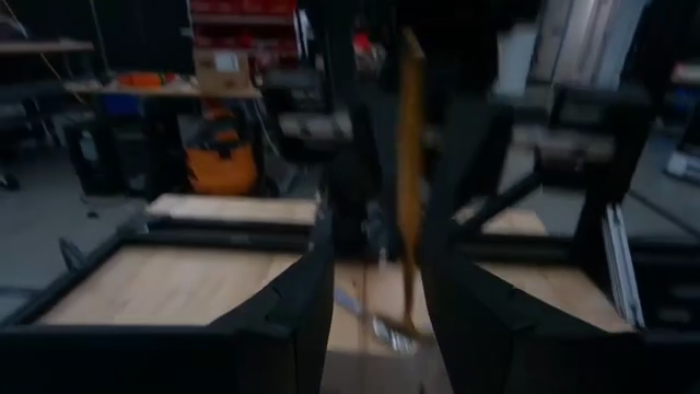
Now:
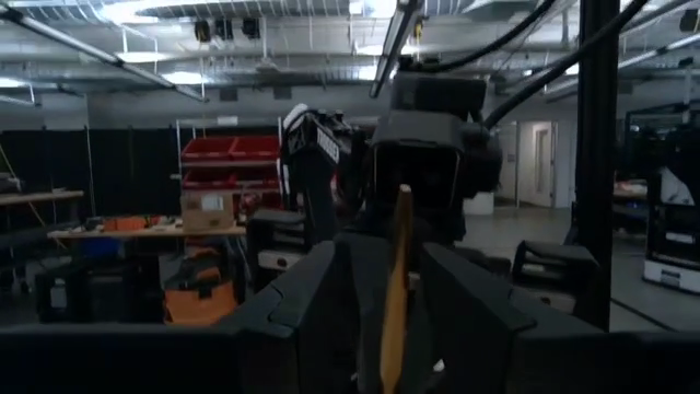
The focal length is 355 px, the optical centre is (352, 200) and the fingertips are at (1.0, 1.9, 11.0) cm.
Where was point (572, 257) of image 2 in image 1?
[622, 102]
